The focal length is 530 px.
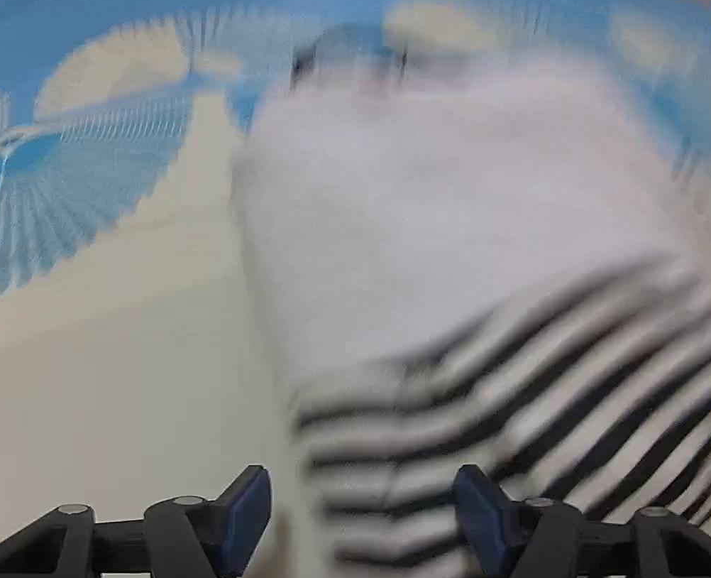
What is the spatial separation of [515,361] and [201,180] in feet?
0.696

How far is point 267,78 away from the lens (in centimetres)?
37.1

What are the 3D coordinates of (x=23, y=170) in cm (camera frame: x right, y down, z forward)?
(-22.0, -8.5, 29.3)

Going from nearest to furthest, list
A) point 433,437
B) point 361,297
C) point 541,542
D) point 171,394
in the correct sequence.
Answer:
1. point 541,542
2. point 433,437
3. point 361,297
4. point 171,394

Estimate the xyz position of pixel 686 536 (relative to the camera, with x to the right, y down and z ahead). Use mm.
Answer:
(60, 43, 73)

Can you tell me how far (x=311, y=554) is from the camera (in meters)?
0.172

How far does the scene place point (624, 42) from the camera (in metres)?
0.519

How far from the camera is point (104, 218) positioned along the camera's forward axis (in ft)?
0.887

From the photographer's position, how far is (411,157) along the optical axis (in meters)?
0.211

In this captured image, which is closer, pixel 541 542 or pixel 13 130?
pixel 541 542

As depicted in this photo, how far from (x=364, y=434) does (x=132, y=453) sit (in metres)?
0.102

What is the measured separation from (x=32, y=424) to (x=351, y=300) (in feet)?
0.499

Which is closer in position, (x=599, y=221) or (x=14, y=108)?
(x=599, y=221)

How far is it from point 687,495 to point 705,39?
0.797 m

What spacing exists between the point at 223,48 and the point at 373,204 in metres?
0.287

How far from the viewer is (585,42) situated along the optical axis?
494 mm

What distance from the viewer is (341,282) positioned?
0.613ft

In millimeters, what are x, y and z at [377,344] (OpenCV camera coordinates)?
(7, 18, 171)

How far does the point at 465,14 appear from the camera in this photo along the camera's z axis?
48.7cm

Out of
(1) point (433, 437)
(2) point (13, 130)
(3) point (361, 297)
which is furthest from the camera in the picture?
(2) point (13, 130)

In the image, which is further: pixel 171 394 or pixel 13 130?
pixel 13 130

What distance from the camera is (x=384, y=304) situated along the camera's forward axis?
17.8cm

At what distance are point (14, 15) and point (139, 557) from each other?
64.5 centimetres
